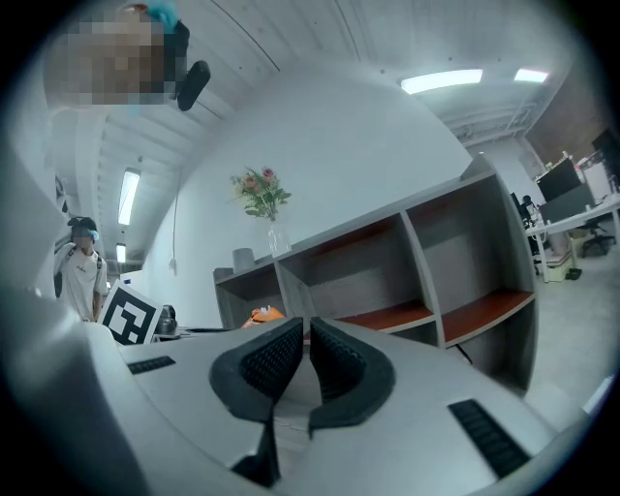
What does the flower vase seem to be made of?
It looks like clear glass.
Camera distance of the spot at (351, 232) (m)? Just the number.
0.30
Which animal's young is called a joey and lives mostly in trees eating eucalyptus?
The koala
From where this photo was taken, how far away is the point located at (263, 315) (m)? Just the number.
0.21
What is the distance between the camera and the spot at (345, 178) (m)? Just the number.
0.46
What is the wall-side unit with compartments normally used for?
Storing or displaying things
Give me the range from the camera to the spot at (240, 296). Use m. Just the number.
0.56
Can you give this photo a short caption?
Gripper's view of an office
